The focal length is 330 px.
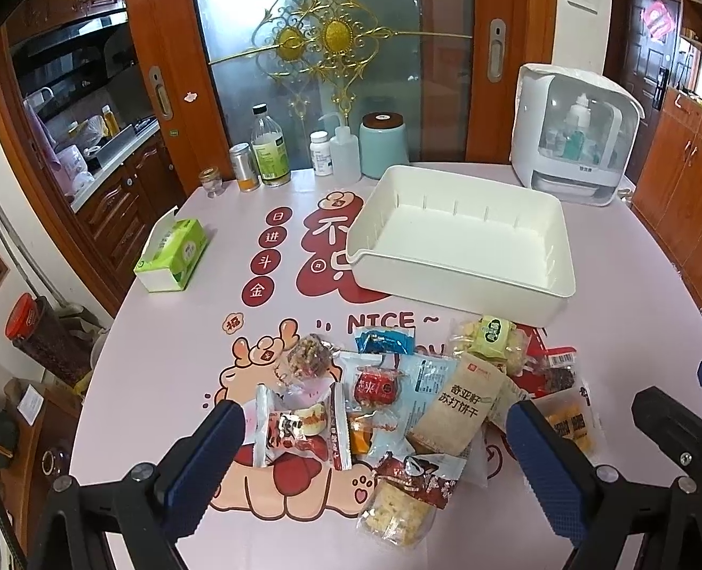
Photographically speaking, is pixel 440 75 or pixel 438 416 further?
pixel 440 75

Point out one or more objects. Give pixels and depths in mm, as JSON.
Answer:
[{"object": "red-and-white wrapped sweet", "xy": [301, 428], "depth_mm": 298}, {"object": "green-and-white tissue box", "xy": [173, 255], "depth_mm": 506}, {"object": "glossy pink tabletop", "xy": [162, 324], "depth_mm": 489}, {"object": "beige cracker packet", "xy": [455, 410], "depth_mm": 305}, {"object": "white plastic bin", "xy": [461, 285], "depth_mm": 400}]

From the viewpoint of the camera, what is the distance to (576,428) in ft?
0.866

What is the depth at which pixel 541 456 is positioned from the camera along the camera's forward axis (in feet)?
0.245

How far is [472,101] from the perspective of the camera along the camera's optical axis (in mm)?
649

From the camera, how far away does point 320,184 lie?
72.0 cm

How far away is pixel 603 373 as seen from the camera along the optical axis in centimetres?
34.4

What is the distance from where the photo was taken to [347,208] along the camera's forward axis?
2.100ft

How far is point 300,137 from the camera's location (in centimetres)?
76.5

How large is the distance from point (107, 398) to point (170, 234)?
31.0cm

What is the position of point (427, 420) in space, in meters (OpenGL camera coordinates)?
(0.077, -0.137, -0.307)

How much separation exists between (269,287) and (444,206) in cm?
34.8

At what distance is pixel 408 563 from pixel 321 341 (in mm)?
295

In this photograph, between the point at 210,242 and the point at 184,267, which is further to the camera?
the point at 210,242

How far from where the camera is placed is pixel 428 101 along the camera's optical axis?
68.5 centimetres

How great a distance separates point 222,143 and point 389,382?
0.714 metres

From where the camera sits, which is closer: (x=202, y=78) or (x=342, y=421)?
(x=342, y=421)

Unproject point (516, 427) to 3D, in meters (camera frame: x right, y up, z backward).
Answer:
(0.056, -0.048, -0.094)
